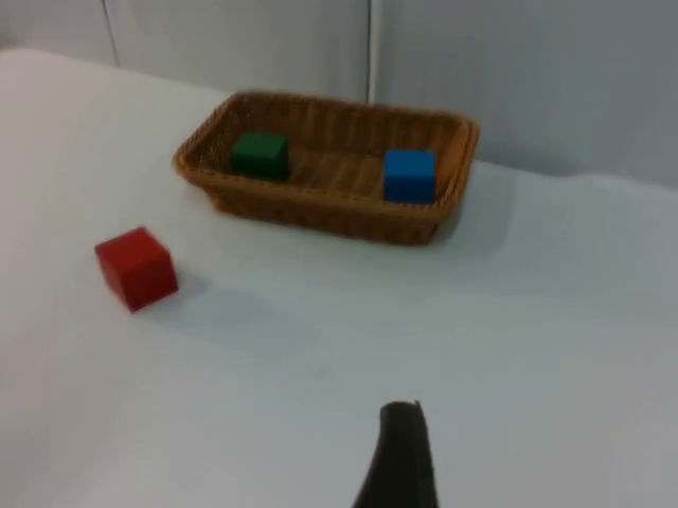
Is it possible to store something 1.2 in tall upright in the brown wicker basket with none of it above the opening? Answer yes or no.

yes

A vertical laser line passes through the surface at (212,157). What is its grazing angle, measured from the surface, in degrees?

20°

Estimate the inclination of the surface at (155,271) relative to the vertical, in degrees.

0°

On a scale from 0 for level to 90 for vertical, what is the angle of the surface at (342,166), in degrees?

0°

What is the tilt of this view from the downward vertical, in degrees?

51°

